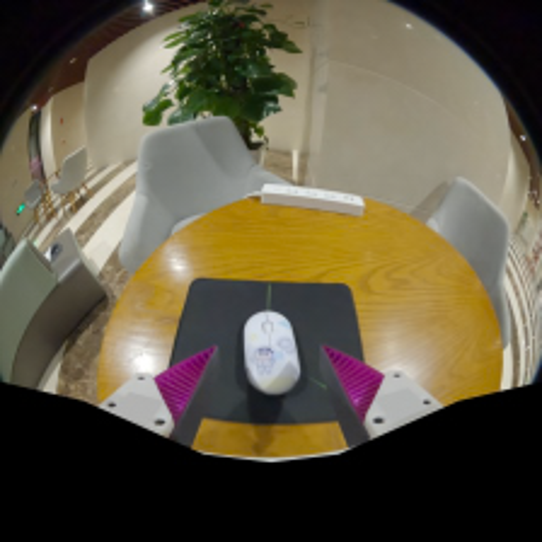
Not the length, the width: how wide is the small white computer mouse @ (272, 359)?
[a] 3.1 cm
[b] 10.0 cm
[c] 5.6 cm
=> c
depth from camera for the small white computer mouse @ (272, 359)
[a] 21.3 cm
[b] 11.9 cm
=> a
